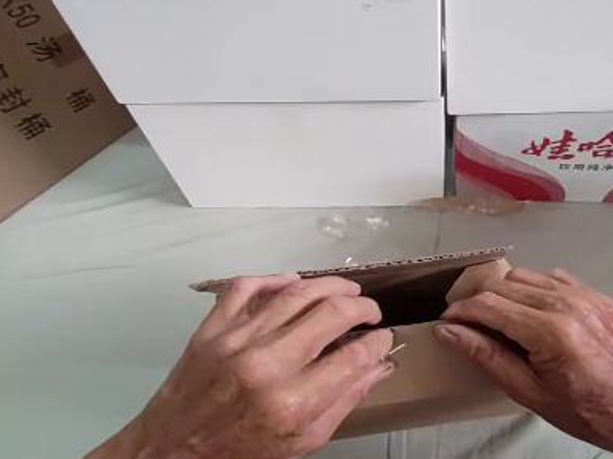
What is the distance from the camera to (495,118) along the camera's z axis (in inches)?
19.94

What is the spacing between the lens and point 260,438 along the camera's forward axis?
9.34 inches

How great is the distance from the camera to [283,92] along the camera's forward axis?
514mm

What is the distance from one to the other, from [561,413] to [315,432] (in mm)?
119

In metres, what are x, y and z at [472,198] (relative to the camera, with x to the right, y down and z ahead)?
(0.219, -0.053, 0.630)

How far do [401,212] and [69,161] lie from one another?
0.54 m

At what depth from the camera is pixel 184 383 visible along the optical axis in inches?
10.43

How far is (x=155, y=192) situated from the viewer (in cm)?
77.9

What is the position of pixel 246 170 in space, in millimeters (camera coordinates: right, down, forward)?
(-69, -102, 654)

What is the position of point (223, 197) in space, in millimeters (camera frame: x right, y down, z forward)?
(-105, -62, 712)

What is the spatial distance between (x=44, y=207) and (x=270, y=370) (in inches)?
25.88

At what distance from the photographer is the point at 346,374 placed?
0.826ft

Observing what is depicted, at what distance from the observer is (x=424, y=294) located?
15.29 inches

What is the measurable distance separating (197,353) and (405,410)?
153 mm

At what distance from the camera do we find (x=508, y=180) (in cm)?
59.8

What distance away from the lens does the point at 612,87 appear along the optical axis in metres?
0.43
